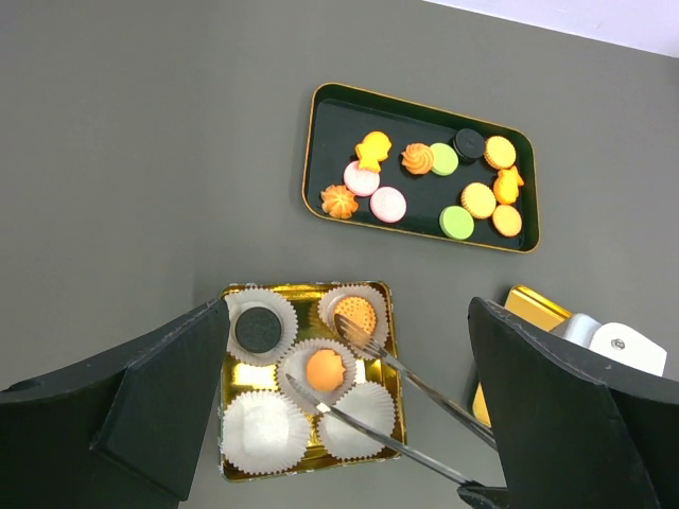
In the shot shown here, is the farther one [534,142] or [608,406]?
[534,142]

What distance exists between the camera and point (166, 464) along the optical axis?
99 millimetres

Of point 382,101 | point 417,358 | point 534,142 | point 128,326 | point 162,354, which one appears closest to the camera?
point 162,354

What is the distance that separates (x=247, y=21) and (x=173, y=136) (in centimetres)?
19.1

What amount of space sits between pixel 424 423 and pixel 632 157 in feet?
1.780

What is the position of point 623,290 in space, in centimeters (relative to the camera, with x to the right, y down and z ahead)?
(39.2, 4.9, 57.7)

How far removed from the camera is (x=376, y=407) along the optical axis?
0.411m

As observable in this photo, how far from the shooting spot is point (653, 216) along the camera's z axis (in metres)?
0.630

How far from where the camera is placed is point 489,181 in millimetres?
559

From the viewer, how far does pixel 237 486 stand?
0.385 meters

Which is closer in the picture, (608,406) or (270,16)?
(608,406)

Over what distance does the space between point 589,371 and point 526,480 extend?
0.038 metres

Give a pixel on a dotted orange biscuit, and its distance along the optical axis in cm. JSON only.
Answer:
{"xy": [358, 314], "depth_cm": 44.2}

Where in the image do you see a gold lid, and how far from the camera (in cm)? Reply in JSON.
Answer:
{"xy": [530, 308], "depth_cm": 52.7}

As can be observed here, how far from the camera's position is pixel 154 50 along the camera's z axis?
0.480 meters

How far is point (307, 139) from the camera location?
1.650 ft

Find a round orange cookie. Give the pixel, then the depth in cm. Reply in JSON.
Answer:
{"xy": [326, 369], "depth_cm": 40.9}

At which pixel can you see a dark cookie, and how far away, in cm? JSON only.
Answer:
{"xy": [256, 330], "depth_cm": 40.6}

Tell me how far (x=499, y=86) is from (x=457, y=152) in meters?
0.155

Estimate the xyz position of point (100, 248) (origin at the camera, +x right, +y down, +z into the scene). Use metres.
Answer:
(-0.243, -0.007, 0.408)

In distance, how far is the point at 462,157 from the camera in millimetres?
551

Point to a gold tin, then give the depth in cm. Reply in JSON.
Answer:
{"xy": [249, 373], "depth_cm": 40.0}
